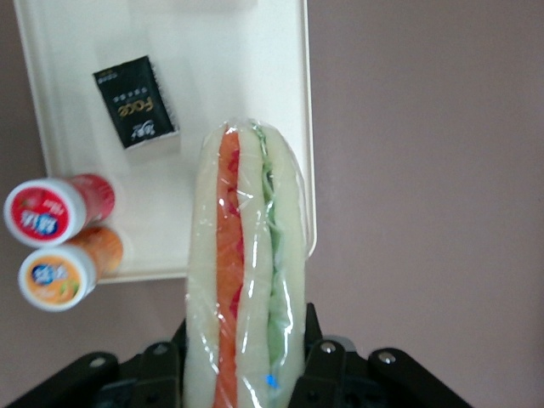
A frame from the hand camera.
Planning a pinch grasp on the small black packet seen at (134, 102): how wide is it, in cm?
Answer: roughly 5.0 cm
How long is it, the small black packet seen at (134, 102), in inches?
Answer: Roughly 2.8 in at its longest.
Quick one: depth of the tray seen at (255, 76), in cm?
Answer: Around 32.7 cm.
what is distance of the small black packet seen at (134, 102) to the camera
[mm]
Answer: Maybe 297 mm.
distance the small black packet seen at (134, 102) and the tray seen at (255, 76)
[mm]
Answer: Looks like 118 mm.
